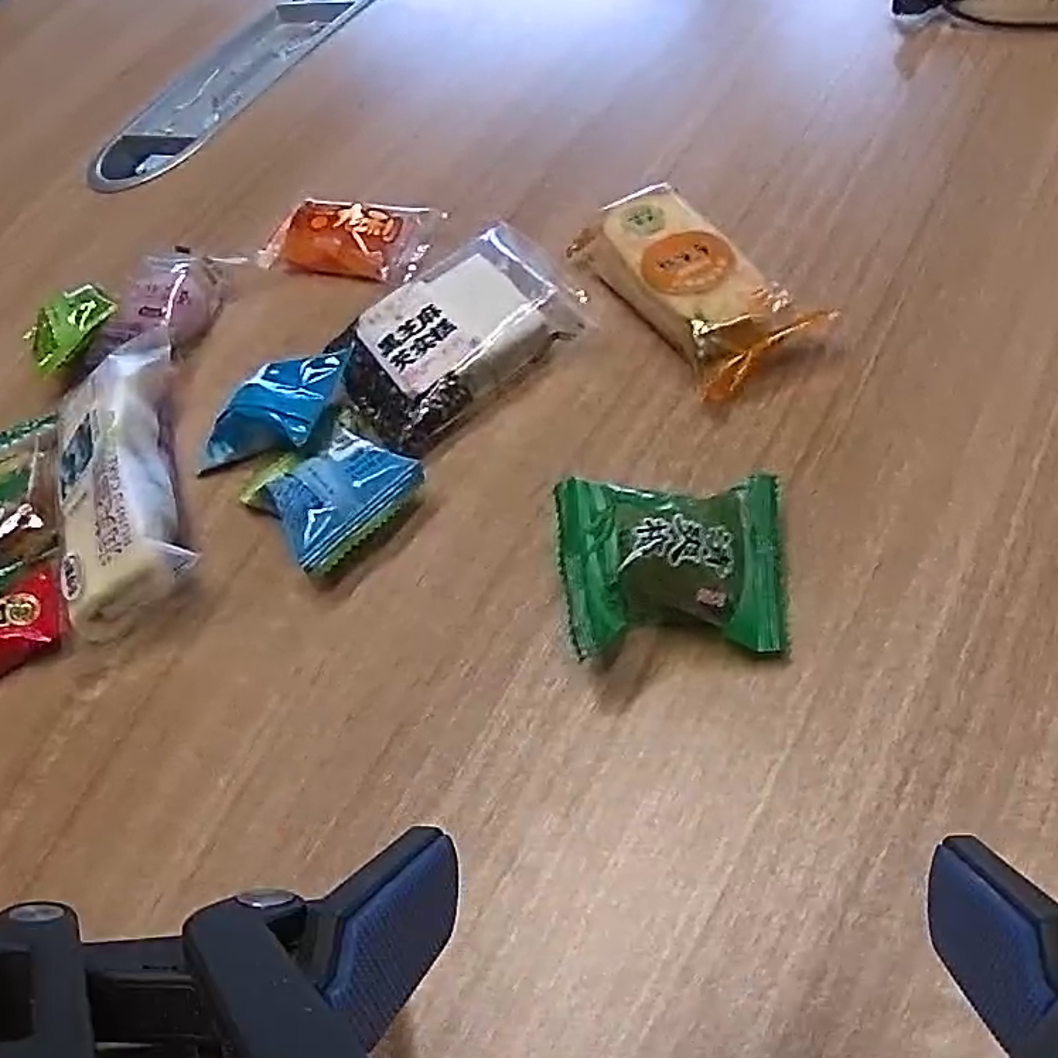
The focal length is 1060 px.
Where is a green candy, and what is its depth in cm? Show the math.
Position in the image: (641, 559)
Endpoints: (559, 568), (781, 563)
Apparent span = √((781 - 559)² + (568 - 563)²) = 222 px
Real span ≈ 6.2 cm
Depth = focal length · real span / apparent span = 1060 · 6.2 / 222 = 29.6 cm
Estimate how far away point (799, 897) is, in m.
0.257
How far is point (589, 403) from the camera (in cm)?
35.4
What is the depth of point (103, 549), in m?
0.311
